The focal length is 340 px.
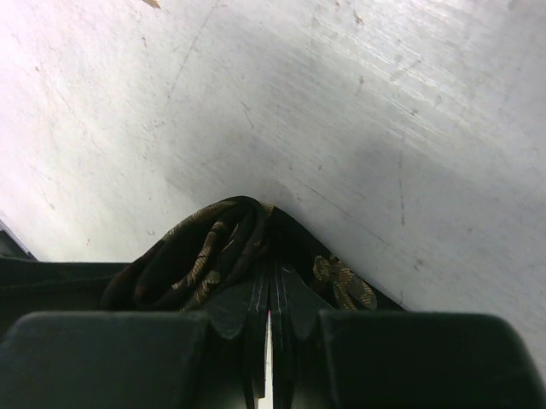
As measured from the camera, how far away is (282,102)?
12.1 cm

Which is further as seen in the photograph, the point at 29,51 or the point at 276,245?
the point at 29,51

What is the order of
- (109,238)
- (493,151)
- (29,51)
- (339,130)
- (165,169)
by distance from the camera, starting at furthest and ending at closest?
(109,238) → (29,51) → (165,169) → (339,130) → (493,151)

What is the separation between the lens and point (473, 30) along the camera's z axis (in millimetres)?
82

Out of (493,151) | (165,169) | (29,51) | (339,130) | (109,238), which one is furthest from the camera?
(109,238)

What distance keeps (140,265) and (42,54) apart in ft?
0.53

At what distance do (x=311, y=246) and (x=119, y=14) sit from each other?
5.25 inches

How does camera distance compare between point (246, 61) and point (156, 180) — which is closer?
point (246, 61)

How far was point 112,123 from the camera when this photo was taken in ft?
0.62

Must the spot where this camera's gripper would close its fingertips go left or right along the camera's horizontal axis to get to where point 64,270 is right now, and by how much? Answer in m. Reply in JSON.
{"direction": "left", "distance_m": 0.065}

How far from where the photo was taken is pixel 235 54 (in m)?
0.12

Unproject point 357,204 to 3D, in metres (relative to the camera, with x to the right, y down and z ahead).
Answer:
(0.031, 0.001, 0.121)

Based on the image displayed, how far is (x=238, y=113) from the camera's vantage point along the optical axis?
134 millimetres

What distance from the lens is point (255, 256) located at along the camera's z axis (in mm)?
132

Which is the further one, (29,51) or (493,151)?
(29,51)

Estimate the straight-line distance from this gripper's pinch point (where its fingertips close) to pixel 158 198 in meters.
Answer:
0.08

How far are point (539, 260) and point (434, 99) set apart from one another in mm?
55

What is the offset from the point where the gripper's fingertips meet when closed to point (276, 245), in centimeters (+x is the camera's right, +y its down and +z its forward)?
(0.5, -0.1, -0.6)

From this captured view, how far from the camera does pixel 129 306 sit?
124mm

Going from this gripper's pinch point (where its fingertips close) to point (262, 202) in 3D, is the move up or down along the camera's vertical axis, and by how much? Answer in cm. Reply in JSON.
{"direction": "up", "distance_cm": 1.9}

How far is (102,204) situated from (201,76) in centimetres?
14.5

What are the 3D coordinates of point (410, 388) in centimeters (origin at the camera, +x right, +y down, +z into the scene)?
(1.1, 1.5, 2.7)

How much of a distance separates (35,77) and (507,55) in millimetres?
256

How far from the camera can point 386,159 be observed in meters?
0.11

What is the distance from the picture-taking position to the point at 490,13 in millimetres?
79

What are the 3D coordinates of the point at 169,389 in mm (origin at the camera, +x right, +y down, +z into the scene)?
(-8, 15, 27)

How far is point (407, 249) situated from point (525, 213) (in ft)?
0.12
